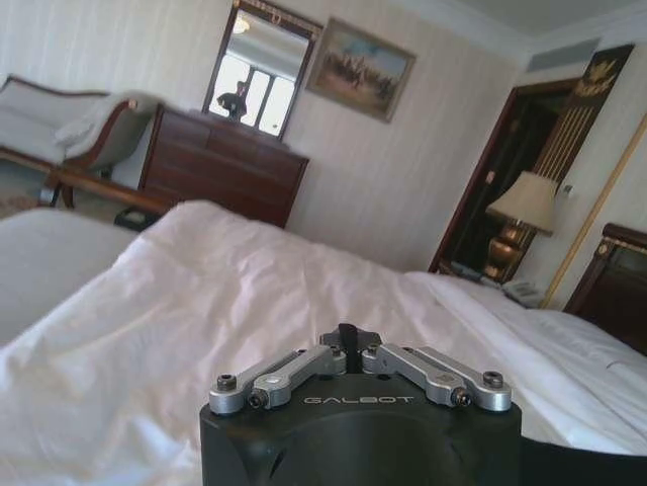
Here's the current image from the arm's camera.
the spot at (x=57, y=89) range from camera: 3.1 m
dist the spot at (x=57, y=89) to the spot at (x=299, y=149): 2.0 m
distant one of the spot at (x=299, y=149), the spot at (x=197, y=179): the spot at (x=299, y=149)
measured distance the spot at (x=296, y=210) to the spot at (x=56, y=134): 1.9 m
the spot at (x=56, y=134) range from camera: 2.7 m
measured depth of the spot at (x=18, y=409): 0.4 m
measured depth of the spot at (x=296, y=210): 3.7 m
the spot at (x=118, y=137) distance to camera: 2.8 m
